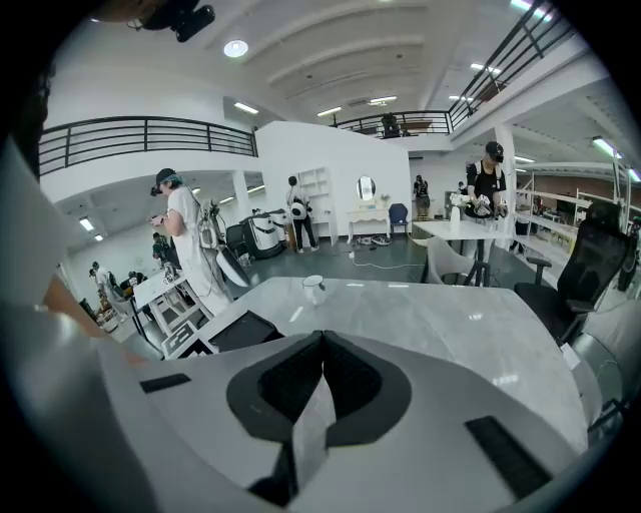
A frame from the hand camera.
Question: What distance is the point at (221, 305) from the camera at (m)?
Answer: 1.16m

Question: Is the point at (314, 168) in excess of 2m from the lens?
Answer: yep

Question: how far away is the point at (384, 257) from the camera in this shot
I need it in m.
Answer: 2.56m

